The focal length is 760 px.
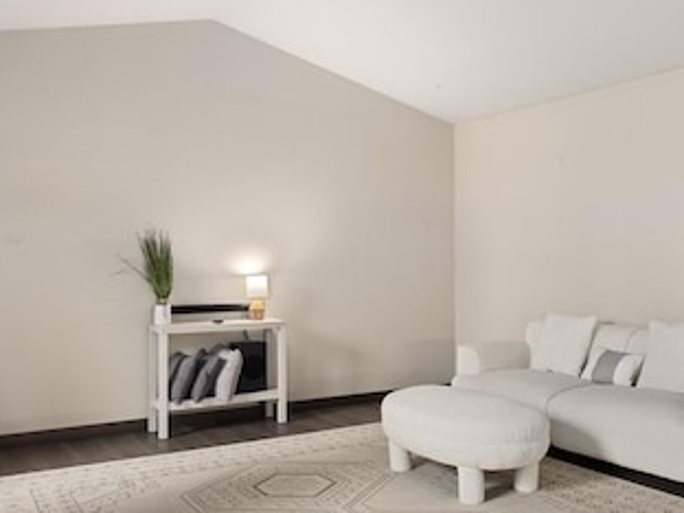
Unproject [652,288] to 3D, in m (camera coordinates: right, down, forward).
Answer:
(2.12, 0.22, 5.00)

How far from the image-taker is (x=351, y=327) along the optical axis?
6.51m

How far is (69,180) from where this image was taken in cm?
551

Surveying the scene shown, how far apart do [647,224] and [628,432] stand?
174cm

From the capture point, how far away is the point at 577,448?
4.18 metres

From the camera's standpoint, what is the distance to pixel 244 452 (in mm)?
4784

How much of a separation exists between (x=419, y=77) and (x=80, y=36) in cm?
245

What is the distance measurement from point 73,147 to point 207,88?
41.9 inches

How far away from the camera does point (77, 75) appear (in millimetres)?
5536

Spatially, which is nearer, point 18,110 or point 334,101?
point 18,110

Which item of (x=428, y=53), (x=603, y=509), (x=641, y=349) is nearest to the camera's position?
(x=603, y=509)

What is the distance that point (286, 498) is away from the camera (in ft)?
12.6

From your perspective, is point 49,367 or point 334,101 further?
point 334,101

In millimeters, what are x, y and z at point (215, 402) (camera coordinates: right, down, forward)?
(-860, 1022, 5451)

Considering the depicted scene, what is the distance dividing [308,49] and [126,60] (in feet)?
4.37

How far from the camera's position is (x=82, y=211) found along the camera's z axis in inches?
218

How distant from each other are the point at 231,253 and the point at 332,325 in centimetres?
106

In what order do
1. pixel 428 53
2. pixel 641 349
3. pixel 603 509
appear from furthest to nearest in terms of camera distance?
pixel 428 53, pixel 641 349, pixel 603 509

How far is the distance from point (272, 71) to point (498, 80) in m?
1.80

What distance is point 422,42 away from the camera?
5.39 meters

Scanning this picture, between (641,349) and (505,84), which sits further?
(505,84)

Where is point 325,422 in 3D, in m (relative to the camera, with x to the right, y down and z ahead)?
(-0.11, 1.22, 5.65)

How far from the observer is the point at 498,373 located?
5.06 m
